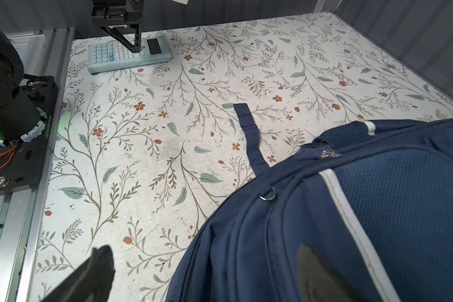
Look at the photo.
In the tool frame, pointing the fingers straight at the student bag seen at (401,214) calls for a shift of 5.4 inches to the right and 0.8 inches down.
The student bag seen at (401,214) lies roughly 5.7 inches from the fingertips.
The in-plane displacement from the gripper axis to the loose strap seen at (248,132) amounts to 2.6 inches to the right and 1.8 inches down.
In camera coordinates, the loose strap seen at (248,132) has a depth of 12.4 inches.
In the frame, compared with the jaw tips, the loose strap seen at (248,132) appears higher.
